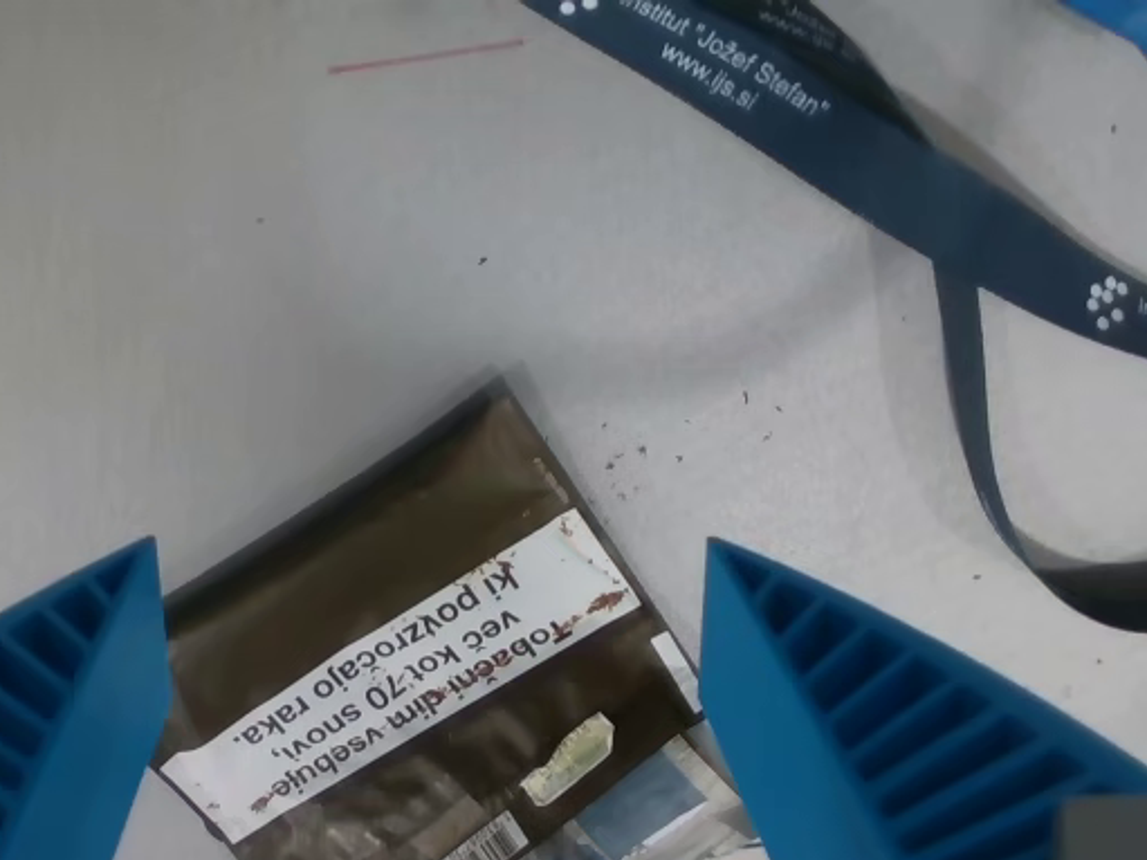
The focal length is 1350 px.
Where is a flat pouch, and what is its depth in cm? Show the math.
Location: (434, 744)
Edges: (226, 844), (646, 598)
Span in pixels = sqrt((646 - 226)**2 + (844 - 598)**2) = 487 px
Physical span ~ 14.3 cm
Depth = focal length * physical span / span in pixels = 1350 * 14.3 / 487 = 39.6 cm
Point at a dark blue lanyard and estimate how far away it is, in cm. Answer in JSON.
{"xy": [883, 169], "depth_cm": 31.3}
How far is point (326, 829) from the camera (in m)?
0.40
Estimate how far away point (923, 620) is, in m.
0.38
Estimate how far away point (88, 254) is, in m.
0.34
